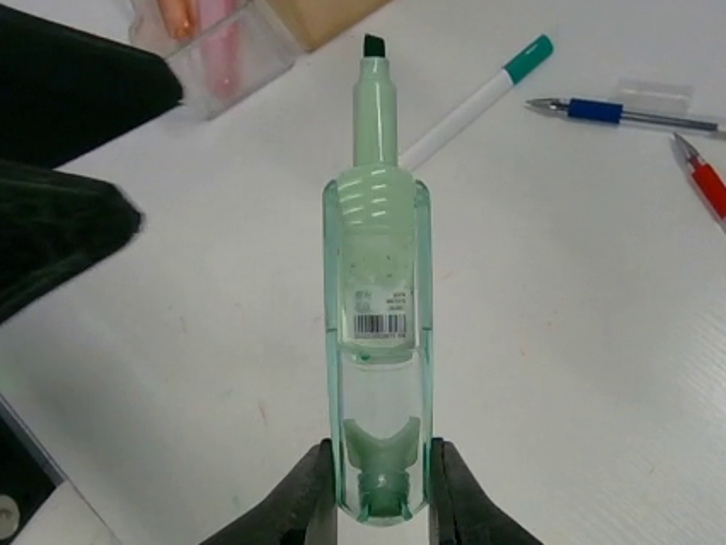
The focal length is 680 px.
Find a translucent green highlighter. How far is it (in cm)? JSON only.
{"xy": [377, 232], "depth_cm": 15.9}
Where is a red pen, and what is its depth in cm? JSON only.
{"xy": [718, 195], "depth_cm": 34.3}
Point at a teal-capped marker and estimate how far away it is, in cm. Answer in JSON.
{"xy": [539, 48], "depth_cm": 38.4}
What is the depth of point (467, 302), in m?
0.380
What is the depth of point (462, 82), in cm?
40.2
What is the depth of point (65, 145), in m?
0.191
